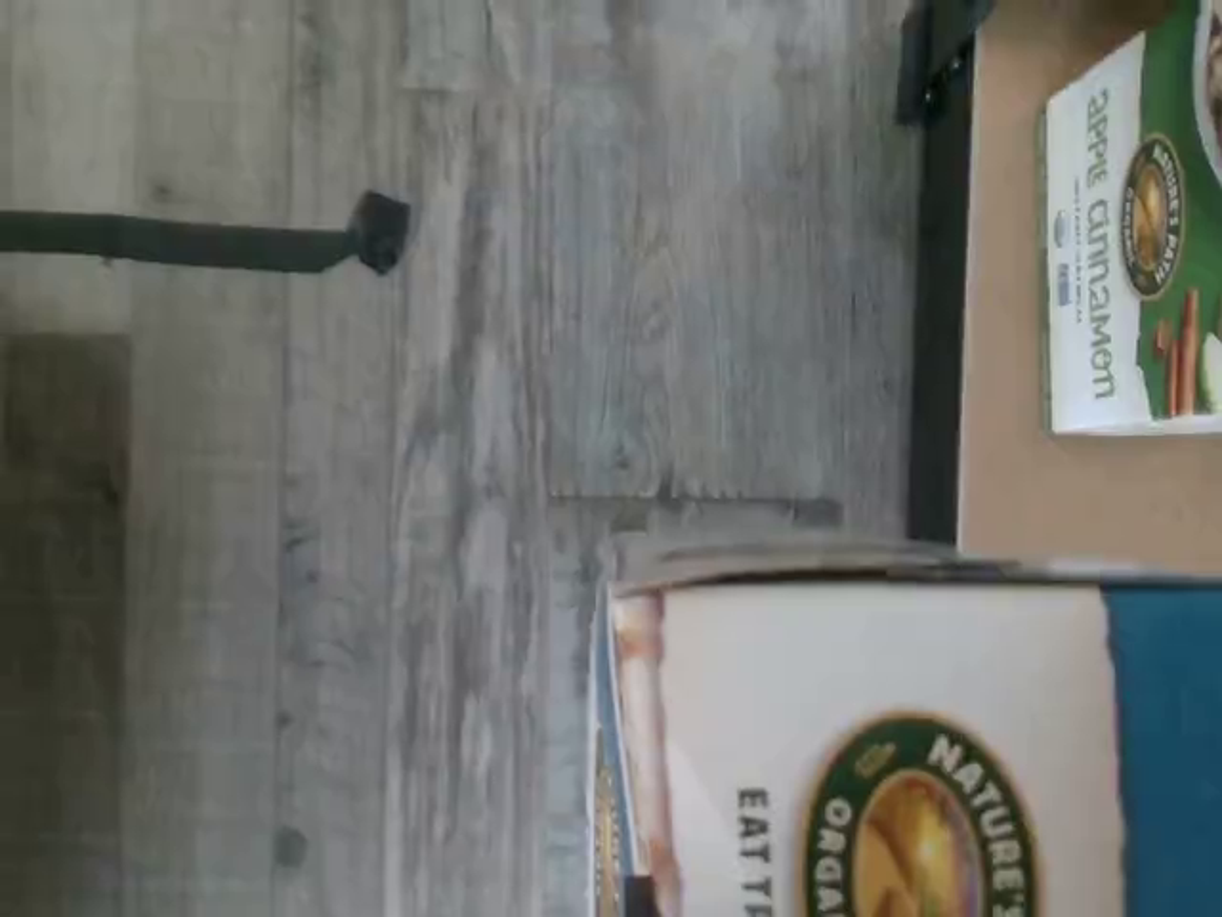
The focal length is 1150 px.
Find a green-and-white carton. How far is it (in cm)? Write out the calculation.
Location: (1131, 142)
Edge pixels: (1131, 41), (1131, 432)
Size in the image = 432 - 41 = 391 px
Actual size: about 12.5 cm
Depth = focal length * actual size / size in the image = 1150 * 12.5 / 391 = 36.8 cm
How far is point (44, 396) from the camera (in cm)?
50.5
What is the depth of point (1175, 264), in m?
0.346
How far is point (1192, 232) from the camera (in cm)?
33.6
